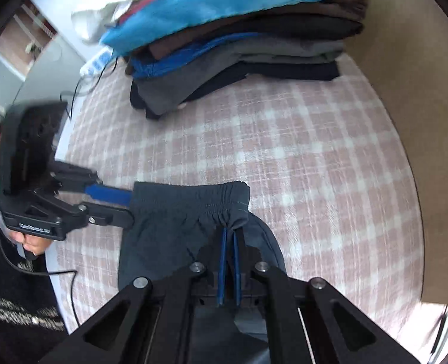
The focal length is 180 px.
Query: Distance from camera to the pink checked bedcover @ 303,163: does it exceed 10 cm? Write 1 for yes and 0 for no.
Result: 1
Query: What's the depth to the spot at pixel 300,296? No need to be exact.
Result: 6 cm
Query: Quick one: the spot at pixel 208,295 nearer the lens than the spot at pixel 310,184? Write 1 for yes and 0 for no.
Result: 1
Query: Depth to the spot at pixel 299,141, please. No need to be exact.
Result: 20 cm
Query: What distance is the spot at pixel 369,284 from the camera at? No need to be exact.
Result: 13 cm
